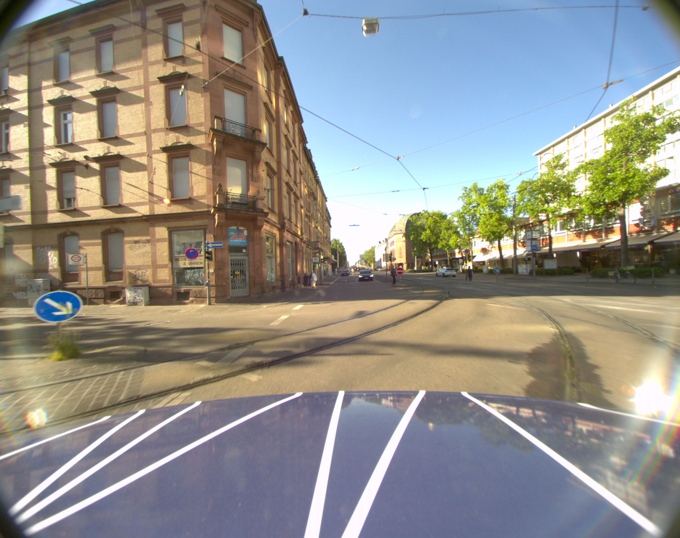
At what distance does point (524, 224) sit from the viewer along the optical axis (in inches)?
1209

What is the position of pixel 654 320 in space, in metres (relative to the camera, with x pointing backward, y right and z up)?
(-9.47, 12.40, -1.93)

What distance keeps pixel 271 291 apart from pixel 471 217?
156 ft

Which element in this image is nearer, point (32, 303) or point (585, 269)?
point (32, 303)

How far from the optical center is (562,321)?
982cm

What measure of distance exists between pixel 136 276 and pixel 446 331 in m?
16.2

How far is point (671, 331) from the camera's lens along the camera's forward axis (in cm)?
784

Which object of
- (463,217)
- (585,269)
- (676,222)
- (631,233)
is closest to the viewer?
(676,222)

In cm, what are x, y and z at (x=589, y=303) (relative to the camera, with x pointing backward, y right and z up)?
(-1444, 1501, -189)

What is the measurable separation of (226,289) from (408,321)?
952cm

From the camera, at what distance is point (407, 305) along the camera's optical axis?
15791 millimetres

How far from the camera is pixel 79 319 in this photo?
4.87 meters

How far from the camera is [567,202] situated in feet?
93.8

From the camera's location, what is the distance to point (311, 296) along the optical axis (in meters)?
14.7

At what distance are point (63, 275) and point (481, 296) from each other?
2913cm

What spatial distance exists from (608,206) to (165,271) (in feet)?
114

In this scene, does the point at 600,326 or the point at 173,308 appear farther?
the point at 173,308

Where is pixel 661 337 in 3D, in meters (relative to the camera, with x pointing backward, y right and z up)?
(-7.20, 9.65, -1.98)

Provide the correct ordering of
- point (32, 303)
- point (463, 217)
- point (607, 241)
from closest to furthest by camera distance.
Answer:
point (32, 303) → point (607, 241) → point (463, 217)

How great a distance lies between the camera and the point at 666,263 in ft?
89.6

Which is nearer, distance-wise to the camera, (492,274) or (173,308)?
(173,308)

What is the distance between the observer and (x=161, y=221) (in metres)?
12.9

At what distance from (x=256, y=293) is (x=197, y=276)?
10.3 feet
